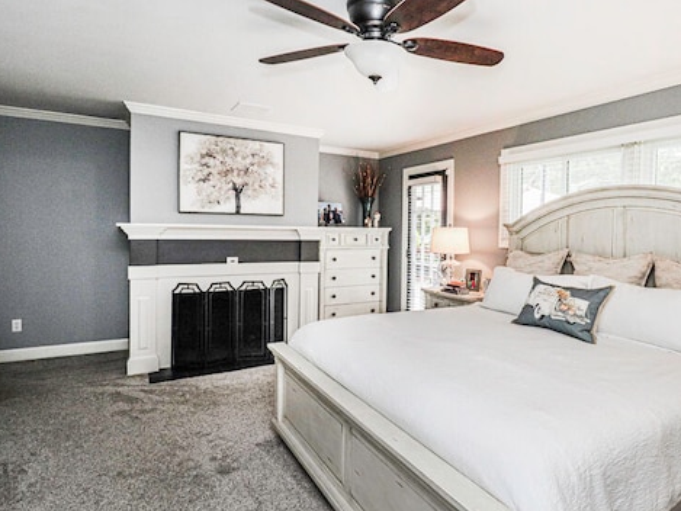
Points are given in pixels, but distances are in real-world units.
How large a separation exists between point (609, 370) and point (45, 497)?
2.71m

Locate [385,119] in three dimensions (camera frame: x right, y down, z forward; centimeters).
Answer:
(45, -132, 446)

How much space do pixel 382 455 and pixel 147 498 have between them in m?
1.31

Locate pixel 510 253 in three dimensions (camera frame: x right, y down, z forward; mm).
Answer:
(1481, -19, 3878)

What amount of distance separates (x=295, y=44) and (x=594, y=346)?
7.89 ft

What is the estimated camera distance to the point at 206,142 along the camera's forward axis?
4635 mm

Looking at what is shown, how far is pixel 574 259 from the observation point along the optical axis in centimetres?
328

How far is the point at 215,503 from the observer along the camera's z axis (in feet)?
7.55

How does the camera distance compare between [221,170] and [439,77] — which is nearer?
[439,77]

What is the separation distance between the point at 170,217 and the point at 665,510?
4.28 metres

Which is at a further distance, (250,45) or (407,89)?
(407,89)

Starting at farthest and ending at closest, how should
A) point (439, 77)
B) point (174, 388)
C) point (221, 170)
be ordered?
point (221, 170) > point (174, 388) > point (439, 77)

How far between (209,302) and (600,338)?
3.49 meters

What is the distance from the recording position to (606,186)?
3238 millimetres

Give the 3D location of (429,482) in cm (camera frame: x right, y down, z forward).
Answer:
(28, 71, 143)

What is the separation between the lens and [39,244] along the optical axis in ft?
15.8

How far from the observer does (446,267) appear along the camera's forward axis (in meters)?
4.67

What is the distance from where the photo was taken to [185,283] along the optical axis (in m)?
4.62

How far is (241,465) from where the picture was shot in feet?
8.68

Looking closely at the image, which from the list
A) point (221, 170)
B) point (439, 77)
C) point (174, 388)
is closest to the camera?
point (439, 77)

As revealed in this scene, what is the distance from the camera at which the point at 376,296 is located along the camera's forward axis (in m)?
5.62

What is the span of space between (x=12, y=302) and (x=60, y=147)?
1560 millimetres
